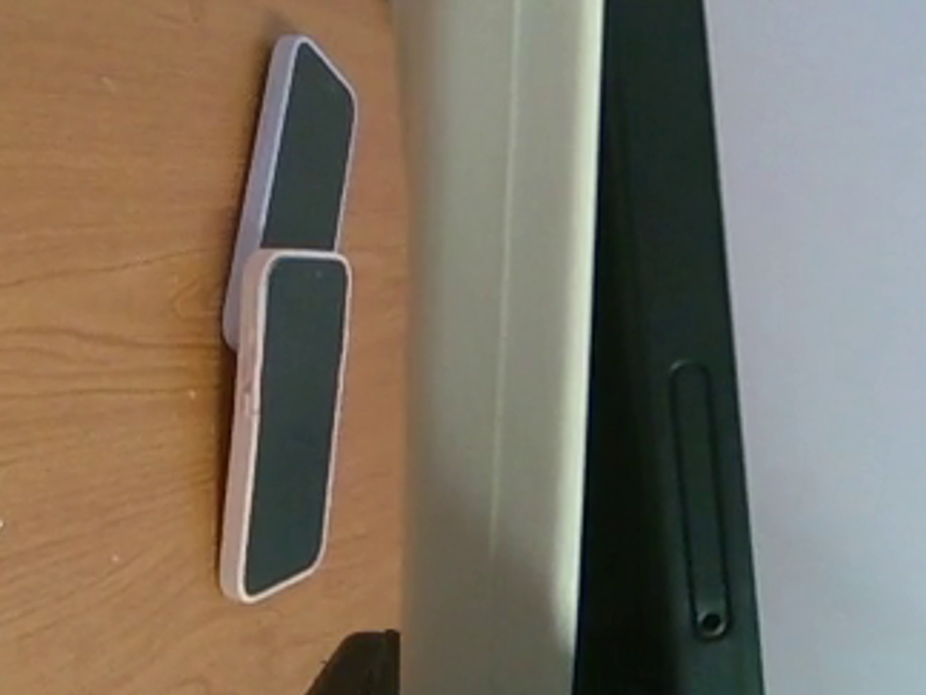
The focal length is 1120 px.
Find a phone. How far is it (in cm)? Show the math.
Location: (295, 293)
Endpoints: (272, 592), (299, 250)
Apparent size = sqrt((299 - 272)^2 + (592 - 250)^2) = 343 px
Actual size ≈ 15.1 cm
Depth = focal length * actual size / apparent size = 1120 * 15.1 / 343 = 49.3 cm
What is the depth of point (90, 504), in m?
0.393
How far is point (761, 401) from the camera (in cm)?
73.4
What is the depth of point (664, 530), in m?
0.083
